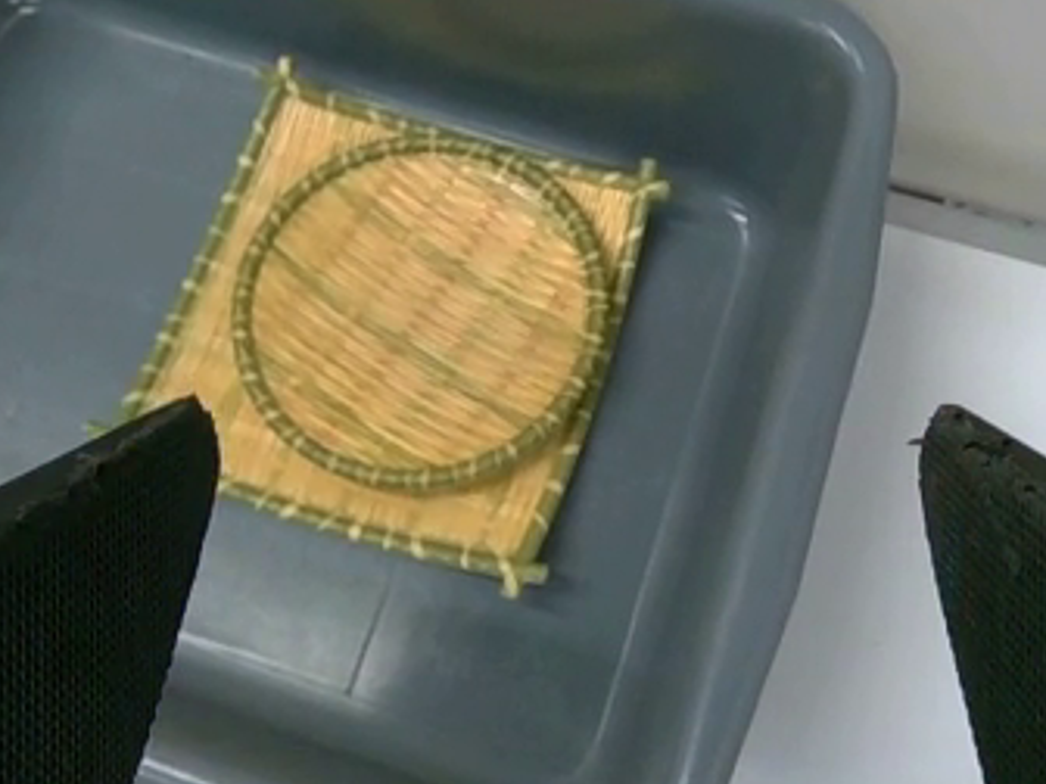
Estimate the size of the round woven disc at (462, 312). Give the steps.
True span ≈ 17.6 cm
Edges: (235, 312), (608, 312)
Span in the image = 608 - 235 = 373 px
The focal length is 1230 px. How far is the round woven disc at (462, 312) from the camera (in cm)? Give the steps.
Distance = focal length · true span / span in the image = 1230 · 17.6 / 373 = 58.0 cm
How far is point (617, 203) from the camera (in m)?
0.605
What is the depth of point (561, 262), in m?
0.585
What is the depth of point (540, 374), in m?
0.564
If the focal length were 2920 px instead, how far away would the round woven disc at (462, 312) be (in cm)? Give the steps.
Distance = focal length · true span / span in the image = 2920 · 17.6 / 373 = 137.8 cm
